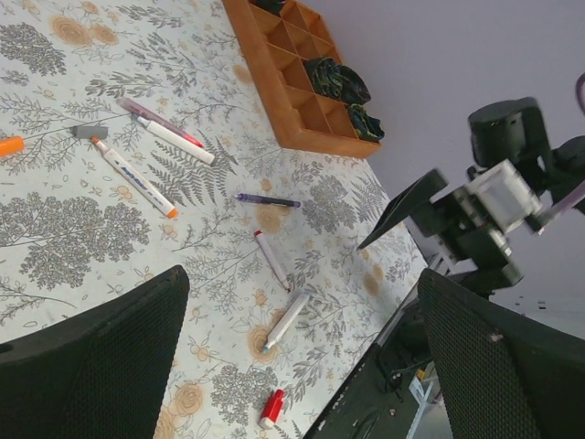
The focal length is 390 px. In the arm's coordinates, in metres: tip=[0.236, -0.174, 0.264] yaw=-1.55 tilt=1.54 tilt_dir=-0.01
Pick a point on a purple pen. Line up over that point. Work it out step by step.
Purple pen: at (252, 198)
Spot straight below the gripper: (78, 398)
Gap right in the picture ≈ 0.127 m
Gap up in the picture ≈ 0.271 m
Picture right, in the arm's axes = (cos(yaw), sin(yaw)) = (cos(-1.55), sin(-1.55)) = (0.021, -1.000)
Picture up, in the arm's axes = (-sin(yaw), cos(yaw)) = (1.000, 0.021)
Move = gap right × picture right + gap up × picture up = 0.127 × (0.021, -1.000) + 0.271 × (1.000, 0.021) = (0.274, -0.121) m
New position = tip + move = (0.236, -0.174) + (0.274, -0.121) = (0.510, -0.295) m
Distance to move = √(0.274² + (-0.121)²) = 0.300 m
Lined up before moving (within 0.02 m)? 0.300 ≥ 0.02, so no
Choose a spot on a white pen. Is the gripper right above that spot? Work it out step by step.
White pen: at (112, 157)
Spot straight below the gripper: (78, 398)
Gap right in the picture ≈ -0.047 m, after correcting for the viewing angle (in raw pixels, the point is right of the landing spot)
Gap up in the picture ≈ 0.221 m
Picture right, in the arm's axes = (cos(yaw), sin(yaw)) = (cos(-1.55), sin(-1.55)) = (0.021, -1.000)
Picture up, in the arm's axes = (-sin(yaw), cos(yaw)) = (1.000, 0.021)
Move = gap right × picture right + gap up × picture up = -0.047 × (0.021, -1.000) + 0.221 × (1.000, 0.021) = (0.220, 0.052) m
New position = tip + move = (0.236, -0.174) + (0.220, 0.052) = (0.456, -0.122) m
Distance to move = √(0.220² + 0.052²) = 0.226 m
Lined up (within 0.02 m)? 0.226 ≥ 0.02, so no
